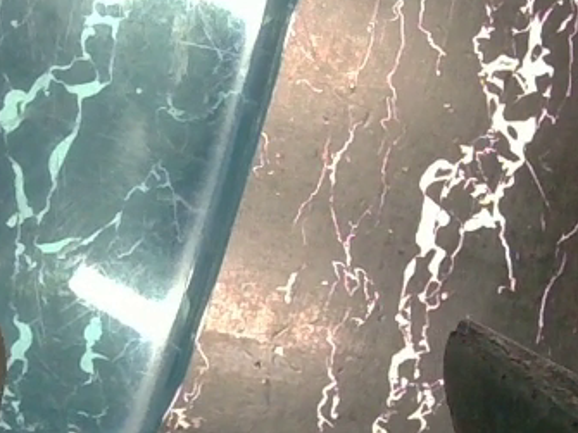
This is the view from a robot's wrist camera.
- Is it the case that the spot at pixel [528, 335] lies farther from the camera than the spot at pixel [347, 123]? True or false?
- True.
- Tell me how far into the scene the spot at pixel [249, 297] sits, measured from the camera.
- 38.1 cm.
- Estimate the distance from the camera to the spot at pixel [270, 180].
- 37.3 cm.
